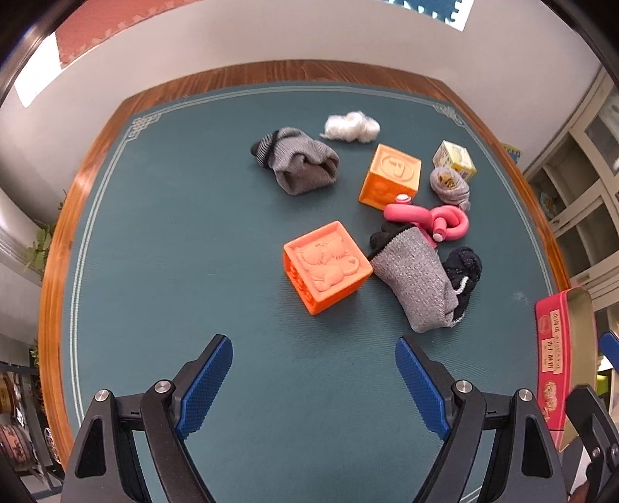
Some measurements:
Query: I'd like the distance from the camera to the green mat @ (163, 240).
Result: roughly 23.4 cm
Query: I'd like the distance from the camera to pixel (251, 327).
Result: roughly 21.1 cm
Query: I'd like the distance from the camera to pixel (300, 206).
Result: roughly 26.1 cm
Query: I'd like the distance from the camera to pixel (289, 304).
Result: roughly 22.1 cm
